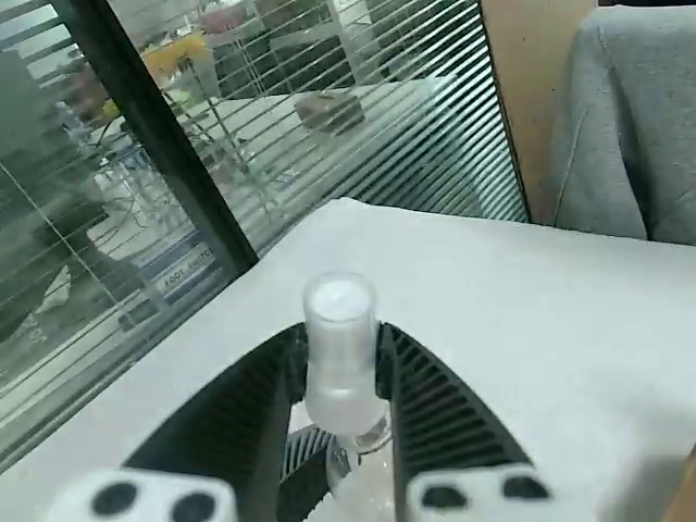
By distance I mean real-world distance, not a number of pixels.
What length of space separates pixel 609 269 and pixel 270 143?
52.3cm

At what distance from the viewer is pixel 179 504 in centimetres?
7.0

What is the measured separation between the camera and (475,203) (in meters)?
1.137

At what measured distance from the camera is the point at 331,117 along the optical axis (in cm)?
84.0

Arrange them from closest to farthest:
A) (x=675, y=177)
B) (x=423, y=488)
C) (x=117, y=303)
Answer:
(x=423, y=488)
(x=675, y=177)
(x=117, y=303)

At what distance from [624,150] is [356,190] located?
494 mm

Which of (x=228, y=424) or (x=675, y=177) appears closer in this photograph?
(x=228, y=424)

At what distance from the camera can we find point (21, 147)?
1.831ft

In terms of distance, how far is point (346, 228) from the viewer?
0.709m

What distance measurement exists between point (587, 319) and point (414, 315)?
164mm

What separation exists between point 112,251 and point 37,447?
0.252 m

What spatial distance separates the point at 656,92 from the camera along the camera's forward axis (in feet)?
1.414

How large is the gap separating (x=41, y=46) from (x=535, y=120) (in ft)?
3.091

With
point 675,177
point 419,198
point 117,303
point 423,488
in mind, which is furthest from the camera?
point 419,198

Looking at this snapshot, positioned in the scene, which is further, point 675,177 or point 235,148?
point 235,148

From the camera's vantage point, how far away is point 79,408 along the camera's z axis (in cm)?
63.6

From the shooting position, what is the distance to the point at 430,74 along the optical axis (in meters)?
0.950

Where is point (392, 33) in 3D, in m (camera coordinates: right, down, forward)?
(0.060, -0.402, 0.866)

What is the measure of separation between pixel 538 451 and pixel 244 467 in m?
0.324

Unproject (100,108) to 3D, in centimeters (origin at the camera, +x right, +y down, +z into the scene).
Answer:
(-31.9, -19.1, 61.2)

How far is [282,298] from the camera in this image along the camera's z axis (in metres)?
0.633

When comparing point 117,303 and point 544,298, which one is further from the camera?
point 117,303

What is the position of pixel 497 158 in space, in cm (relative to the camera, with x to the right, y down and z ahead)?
(32.6, -24.1, 114.6)
